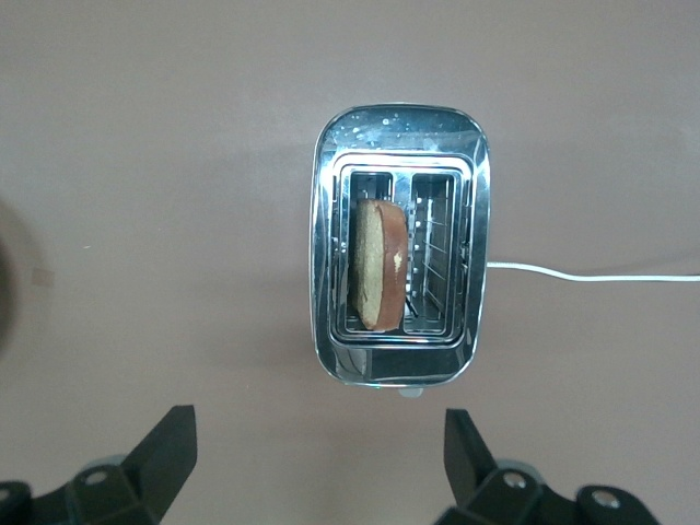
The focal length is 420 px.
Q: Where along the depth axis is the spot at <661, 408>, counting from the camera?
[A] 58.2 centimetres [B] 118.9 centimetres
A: A
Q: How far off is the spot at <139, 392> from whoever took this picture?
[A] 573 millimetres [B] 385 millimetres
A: A
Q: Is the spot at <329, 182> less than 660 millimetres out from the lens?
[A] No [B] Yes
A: B
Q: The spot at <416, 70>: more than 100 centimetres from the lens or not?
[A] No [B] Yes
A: A
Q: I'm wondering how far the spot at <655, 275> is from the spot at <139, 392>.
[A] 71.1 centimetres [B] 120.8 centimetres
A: A
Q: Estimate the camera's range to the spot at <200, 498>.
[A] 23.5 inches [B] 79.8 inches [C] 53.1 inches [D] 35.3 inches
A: A
